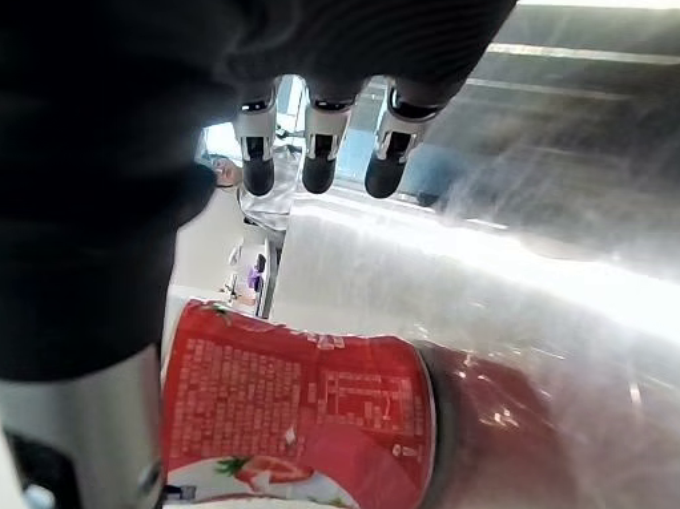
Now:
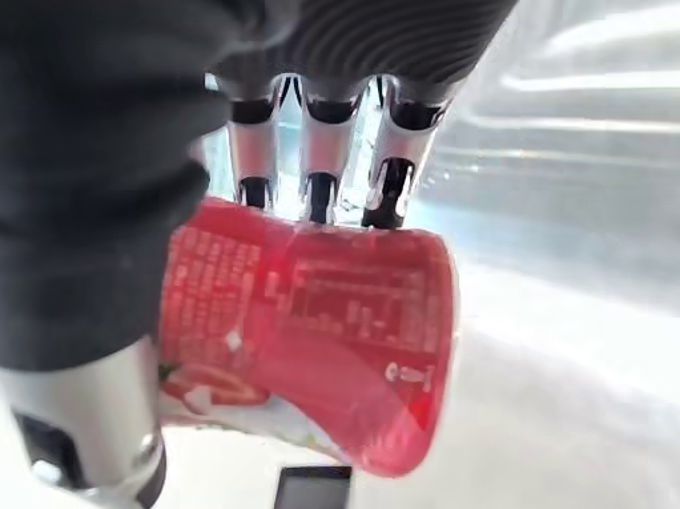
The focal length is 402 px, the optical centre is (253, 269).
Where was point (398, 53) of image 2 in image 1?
on the gripper
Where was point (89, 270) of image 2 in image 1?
on the gripper
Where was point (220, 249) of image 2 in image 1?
moved
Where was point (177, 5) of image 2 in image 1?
on the gripper
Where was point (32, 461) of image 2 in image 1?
on the gripper
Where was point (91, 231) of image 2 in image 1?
on the gripper
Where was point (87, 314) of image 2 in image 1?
on the gripper
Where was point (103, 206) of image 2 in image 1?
on the gripper
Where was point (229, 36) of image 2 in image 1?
on the gripper
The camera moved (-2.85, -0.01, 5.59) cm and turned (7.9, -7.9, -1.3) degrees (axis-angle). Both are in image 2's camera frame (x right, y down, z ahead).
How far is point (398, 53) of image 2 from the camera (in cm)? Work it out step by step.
In image 1: it moves with the camera, so can't triangulate
Depth ≈ 8.1 cm
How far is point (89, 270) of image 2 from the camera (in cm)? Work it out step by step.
In image 1: it moves with the camera, so can't triangulate
Depth ≈ 5.6 cm
